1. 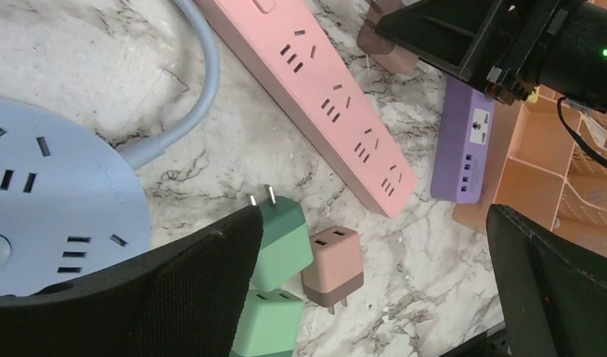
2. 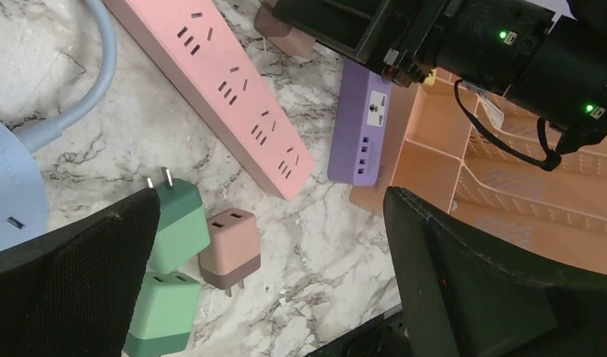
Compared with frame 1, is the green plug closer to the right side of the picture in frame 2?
No
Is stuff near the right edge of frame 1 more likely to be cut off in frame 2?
No
